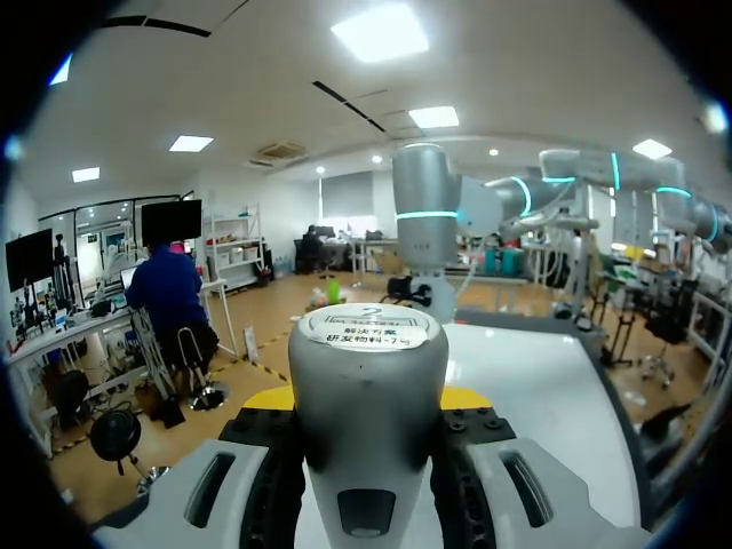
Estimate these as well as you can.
> Identify whichever of the surface at <381, 203> and the surface at <439, 137> lies farther from the camera.
surface at <381, 203>
> Check if the surface at <240, 399> is closer to camera than the surface at <479, 112>.
yes
> From the camera's point of view, is the surface at <334, 209> or the surface at <419, 133> farther away?
surface at <334, 209>
> Could you estimate how far the surface at <235, 108> is from the camera, in cm? Just the number.
191
